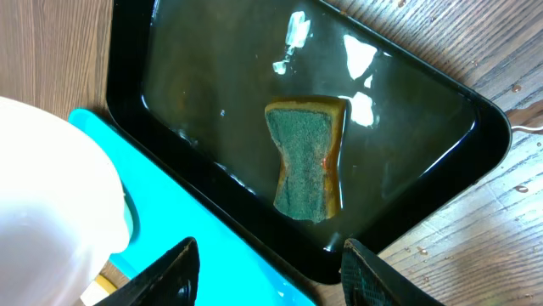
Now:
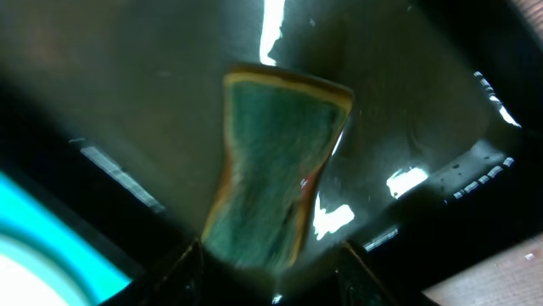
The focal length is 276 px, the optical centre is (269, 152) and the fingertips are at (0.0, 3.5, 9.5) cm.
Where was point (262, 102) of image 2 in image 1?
[284, 118]
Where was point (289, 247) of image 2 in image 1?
[323, 205]
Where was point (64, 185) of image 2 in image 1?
[201, 178]
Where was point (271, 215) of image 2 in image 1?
[303, 185]
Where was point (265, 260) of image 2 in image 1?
[309, 215]
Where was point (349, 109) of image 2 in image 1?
[337, 113]
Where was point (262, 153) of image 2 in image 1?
[290, 148]
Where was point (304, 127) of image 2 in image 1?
[308, 129]
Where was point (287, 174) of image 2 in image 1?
[307, 158]
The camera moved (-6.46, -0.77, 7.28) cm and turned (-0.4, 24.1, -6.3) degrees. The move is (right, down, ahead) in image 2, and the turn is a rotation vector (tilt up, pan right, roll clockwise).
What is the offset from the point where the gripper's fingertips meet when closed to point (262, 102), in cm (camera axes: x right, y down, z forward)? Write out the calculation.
Same point in image 1: (284, 118)
Lens distortion: small
With the camera's turn undone = (284, 118) rotated by (0.4, -24.1, 6.3) degrees = (168, 109)
Parallax in x = 168 − 262 = -94 px
Pixels from centre = 168 − 269 = -101 px
Depth = (focal length × move right − pixels from centre × move ahead) / parallax = (276 × (-6.46) − (-101) × 7.28) / (-94) = (-1782.96 − (-735.28)) / (-94) = -1047.68 / (-94) = 11.1 cm
Right of the camera = (x − centre x) × depth / focal length = (262 − 269) × 11.1 / 276 = -0.3 cm
Down from the camera = (y − centre y) × depth / focal length = (102 − 152) × 11.1 / 276 = -2.0 cm
From the fingertips = (right, down, depth) − fingertips = (-0.3, -2.0, 11.1) − (0.0, 3.5, 9.5) = (-0.3, -5.5, 1.6) cm
Between the fingers? no
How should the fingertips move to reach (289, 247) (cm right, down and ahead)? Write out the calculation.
Same point in image 1: (323, 205)
Lens distortion: small
With the camera's turn undone = (323, 205) rotated by (0.4, -24.1, 6.3) degrees = (199, 203)
Parallax in x = 199 − 289 = -90 px
Pixels from centre = 199 − 269 = -70 px
Depth = (focal length × move right − pixels from centre × move ahead) / parallax = (276 × (-6.46) − (-70) × 7.28) / (-90) = (-1782.96 − (-509.6)) / (-90) = -1273.36 / (-90) = 14.1 cm
Right of the camera = (x − centre x) × depth / focal length = (289 − 269) × 14.1 / 276 = 1.0 cm
Down from the camera = (y − centre y) × depth / focal length = (247 − 152) × 14.1 / 276 = 4.9 cm
From the fingertips = (right, down, depth) − fingertips = (1.0, 4.9, 14.1) − (0.0, 3.5, 9.5) = (1.0, 1.4, 4.6) cm
Between the fingers? no
